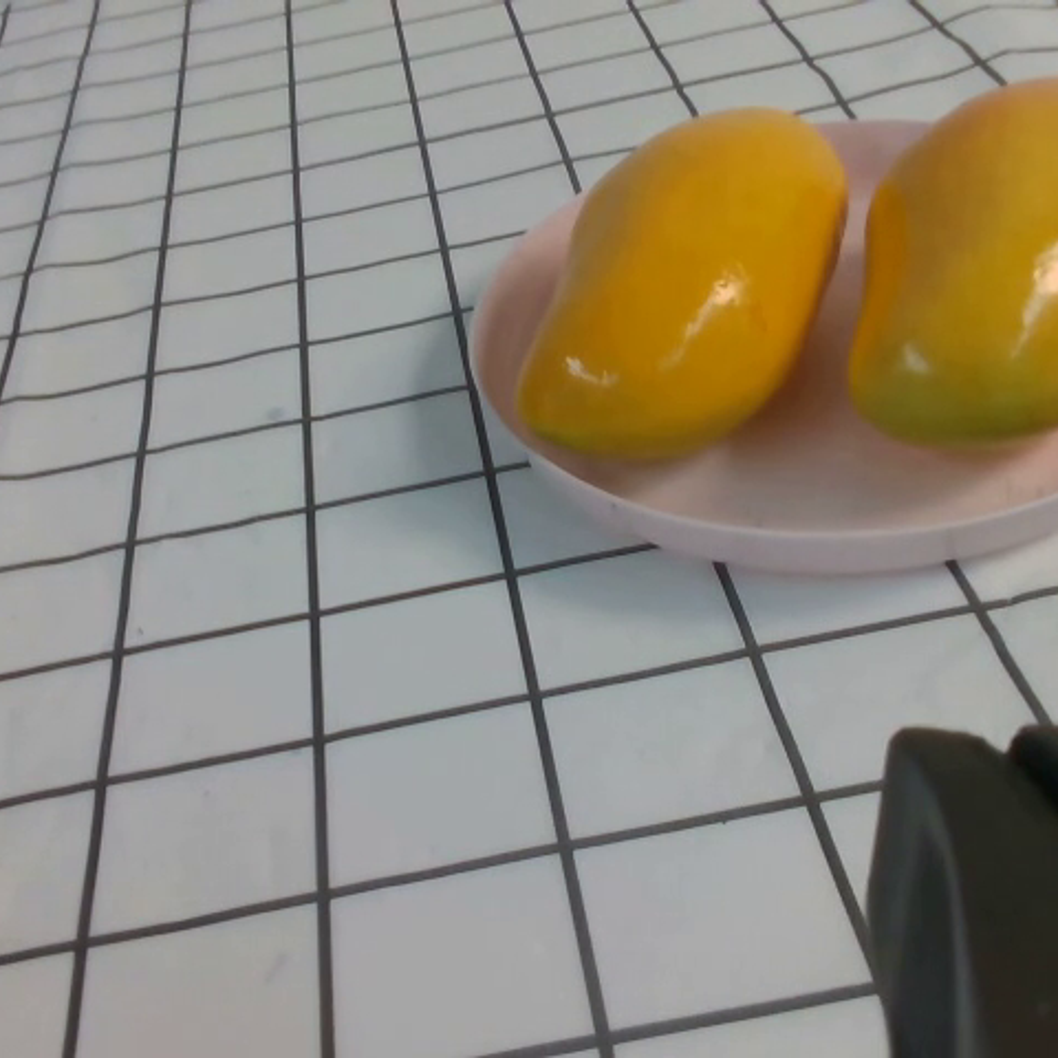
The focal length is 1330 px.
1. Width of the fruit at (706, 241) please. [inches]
2.4 in.
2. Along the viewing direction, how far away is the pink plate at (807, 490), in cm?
31.6 cm.
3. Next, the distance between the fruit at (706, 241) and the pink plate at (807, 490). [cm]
6.3 cm.
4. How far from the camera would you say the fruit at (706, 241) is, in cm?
30.4 cm.
